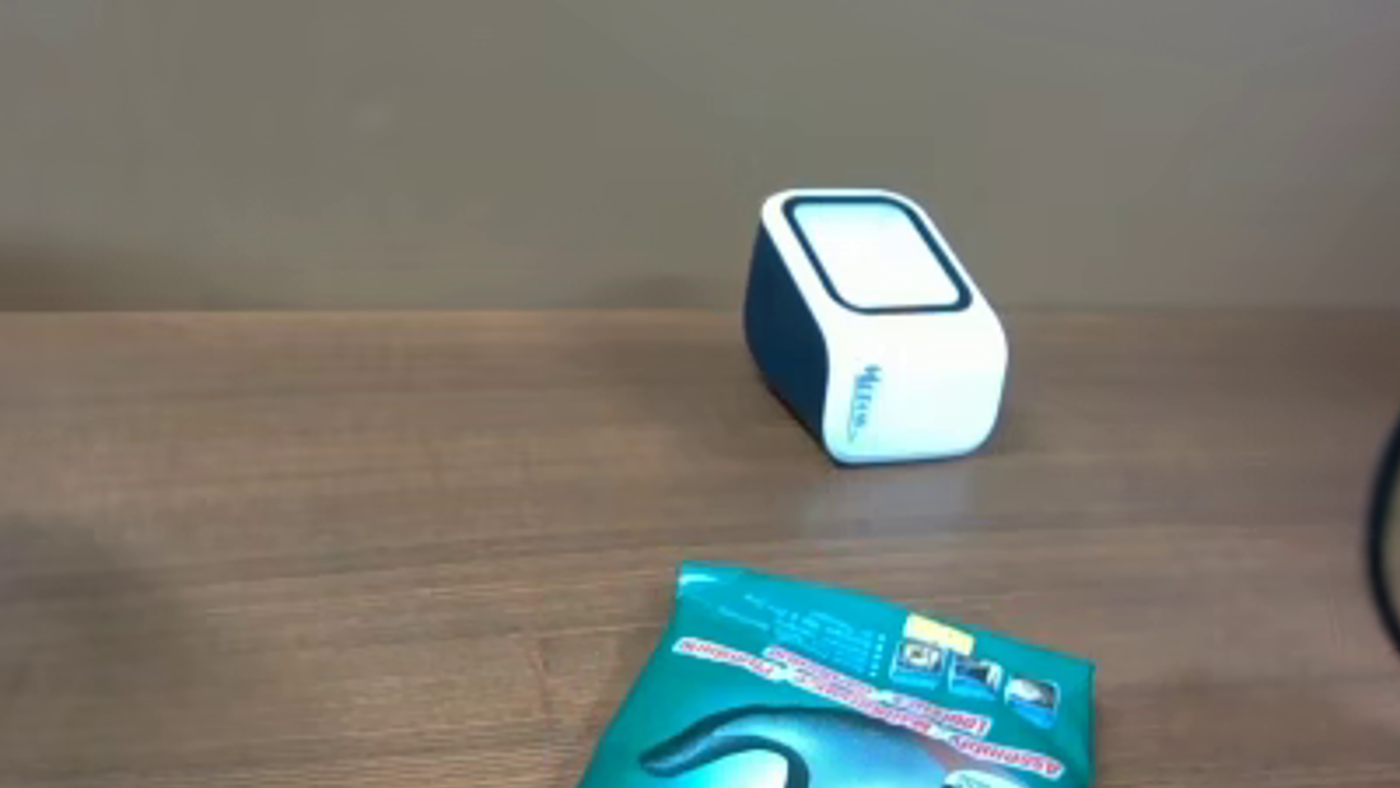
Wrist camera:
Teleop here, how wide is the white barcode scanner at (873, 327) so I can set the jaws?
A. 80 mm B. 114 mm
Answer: B. 114 mm
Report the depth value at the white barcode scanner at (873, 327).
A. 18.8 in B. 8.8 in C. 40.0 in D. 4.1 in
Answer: A. 18.8 in
